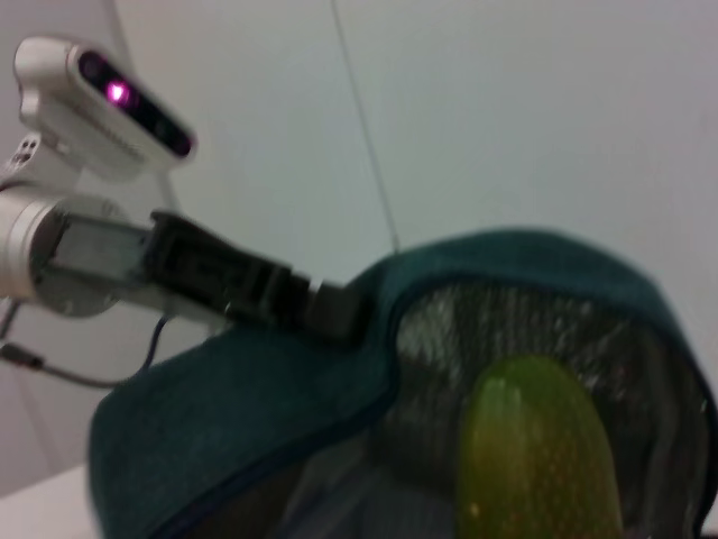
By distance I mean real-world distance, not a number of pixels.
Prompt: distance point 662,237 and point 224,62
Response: 60.4cm

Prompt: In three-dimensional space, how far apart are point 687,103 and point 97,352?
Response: 118.2cm

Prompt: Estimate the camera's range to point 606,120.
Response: 40.2cm

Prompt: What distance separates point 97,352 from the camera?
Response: 129.6cm

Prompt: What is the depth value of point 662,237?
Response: 39.8cm

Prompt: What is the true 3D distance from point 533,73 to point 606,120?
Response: 6.1cm

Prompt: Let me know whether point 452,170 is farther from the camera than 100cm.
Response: No

